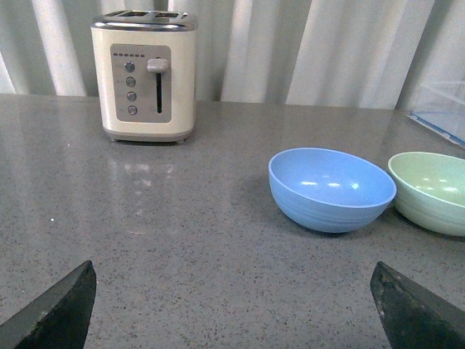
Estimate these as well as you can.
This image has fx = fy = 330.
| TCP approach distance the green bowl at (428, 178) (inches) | 12.1 |
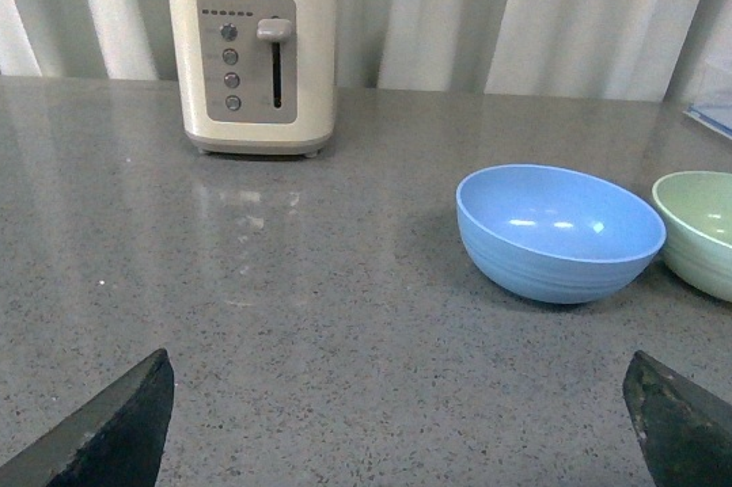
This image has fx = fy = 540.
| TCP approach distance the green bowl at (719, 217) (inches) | 12.1 |
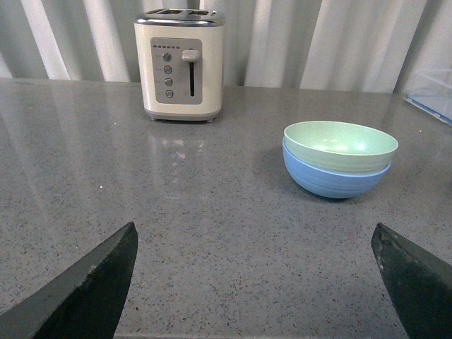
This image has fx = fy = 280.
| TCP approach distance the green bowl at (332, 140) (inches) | 11.9 |
